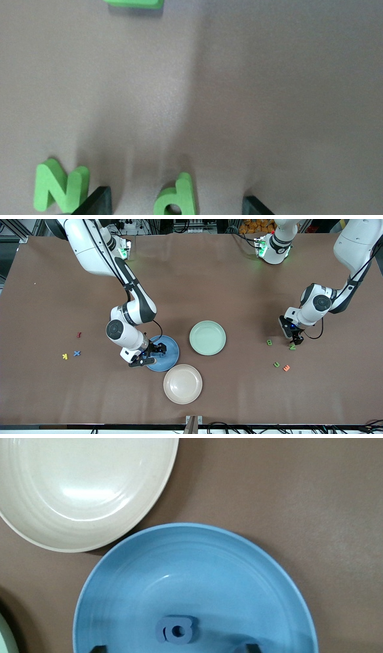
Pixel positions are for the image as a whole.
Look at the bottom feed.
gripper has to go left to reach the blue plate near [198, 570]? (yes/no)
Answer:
No
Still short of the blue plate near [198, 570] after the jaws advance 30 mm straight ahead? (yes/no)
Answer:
Yes
